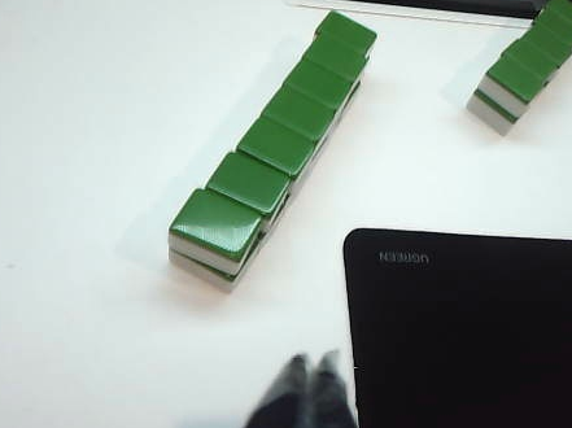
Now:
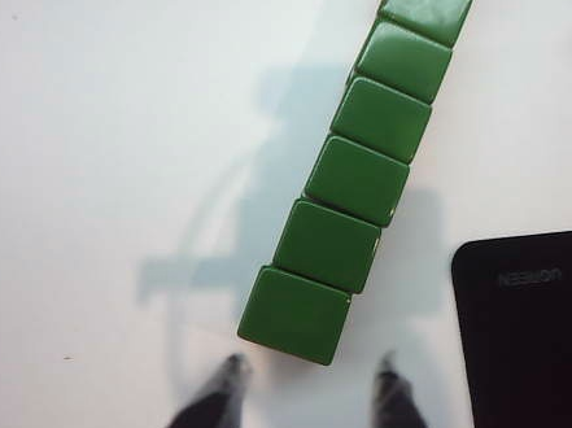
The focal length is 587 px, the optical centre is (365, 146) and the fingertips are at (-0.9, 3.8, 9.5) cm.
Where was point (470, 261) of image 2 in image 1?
[358, 242]
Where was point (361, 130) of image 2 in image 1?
[283, 115]
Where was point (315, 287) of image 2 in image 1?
[236, 205]
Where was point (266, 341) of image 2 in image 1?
[191, 235]
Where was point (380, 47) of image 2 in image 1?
[302, 72]
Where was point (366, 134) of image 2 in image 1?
[286, 118]
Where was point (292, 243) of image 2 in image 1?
[221, 176]
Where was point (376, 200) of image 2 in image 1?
[289, 157]
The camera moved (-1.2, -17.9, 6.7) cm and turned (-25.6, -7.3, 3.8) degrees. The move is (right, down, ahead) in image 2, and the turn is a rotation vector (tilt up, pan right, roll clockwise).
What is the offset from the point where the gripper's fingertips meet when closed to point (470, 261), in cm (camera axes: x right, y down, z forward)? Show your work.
Same point in image 1: (358, 242)
Lens distortion: small
Corrected for the turn = (358, 242) rotated by (25.6, 7.3, -3.8) degrees = (433, -29)
Shift in y = -29 − 261 = -290 px
Pixels from centre = -29 − 146 = -175 px
Depth = (focal length × move down − pixels from centre × move ahead) ÷ shift = (587 × (-17.9) − (-175) × 6.7) ÷ (-290) = (-10507.3 − (-1172.5)) ÷ (-290) = -9334.8 ÷ (-290) = 32.2 cm
Right of the camera = (x − centre x) × depth ÷ focal length = (470 − 365) × 32.2 ÷ 587 = 5.8 cm
Down from the camera = (y − centre y) × depth ÷ focal length = (261 − 146) × 32.2 ÷ 587 = 6.3 cm
From the fingertips = (right, down, depth) − fingertips = (5.8, 6.3, 32.2) − (-0.9, 3.8, 9.5) = (6.7, 2.5, 22.7) cm
Between the fingers? no
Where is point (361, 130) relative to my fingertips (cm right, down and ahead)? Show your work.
Same point in image 1: (283, 115)
Lens distortion: small
Corrected for the turn = (283, 115) rotated by (25.6, 7.3, -3.8) degrees = (342, -169)
Shift in y = -169 − 130 = -299 px
Pixels from centre = -169 − 146 = -315 px
Depth = (focal length × move down − pixels from centre × move ahead) ÷ shift = (587 × (-17.9) − (-315) × 6.7) ÷ (-299) = (-10507.3 − (-2110.5)) ÷ (-299) = -8396.8 ÷ (-299) = 28.1 cm
Right of the camera = (x − centre x) × depth ÷ focal length = (361 − 365) × 28.1 ÷ 587 = -0.2 cm
Down from the camera = (y − centre y) × depth ÷ focal length = (130 − 146) × 28.1 ÷ 587 = -0.8 cm
From the fingertips = (right, down, depth) − fingertips = (-0.2, -0.8, 28.1) − (-0.9, 3.8, 9.5) = (0.7, -4.6, 18.6) cm
Between the fingers? no
